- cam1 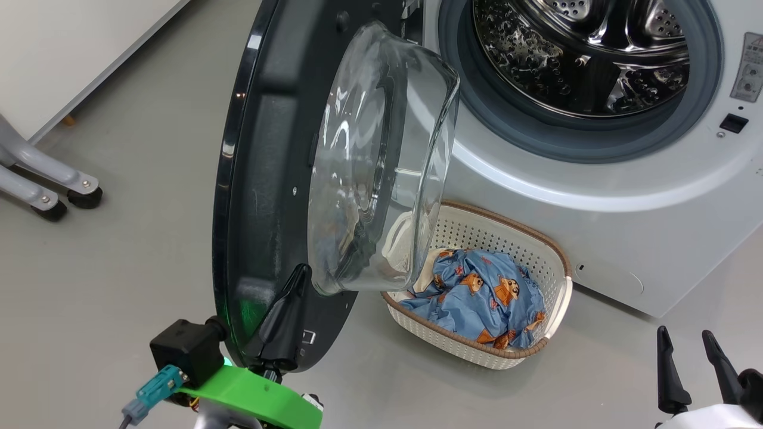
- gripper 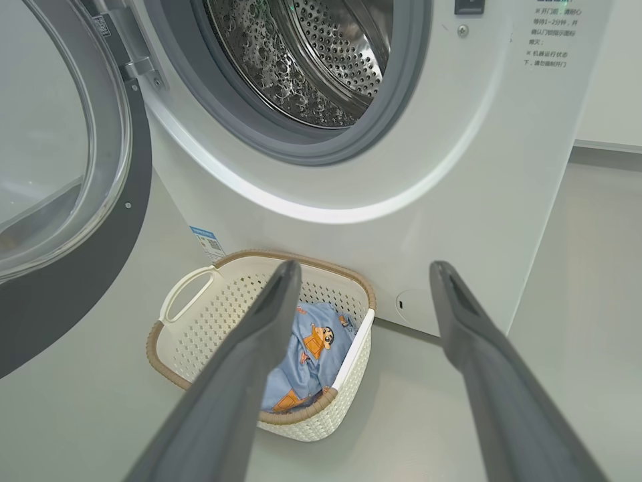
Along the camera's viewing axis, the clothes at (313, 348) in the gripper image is 47.5 centimetres out.
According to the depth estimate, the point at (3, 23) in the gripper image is 34.3 centimetres from the camera.
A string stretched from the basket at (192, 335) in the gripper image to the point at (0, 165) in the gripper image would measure 29.8 centimetres.
